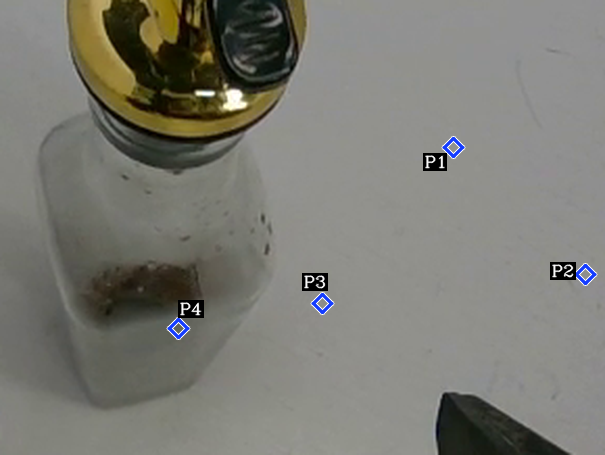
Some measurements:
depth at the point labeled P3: 39.6 cm.
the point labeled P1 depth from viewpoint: 44.0 cm.
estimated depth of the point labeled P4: 21.2 cm.
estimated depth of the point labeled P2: 43.3 cm.
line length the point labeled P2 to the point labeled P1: 9.4 cm.
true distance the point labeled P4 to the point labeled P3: 19.0 cm.
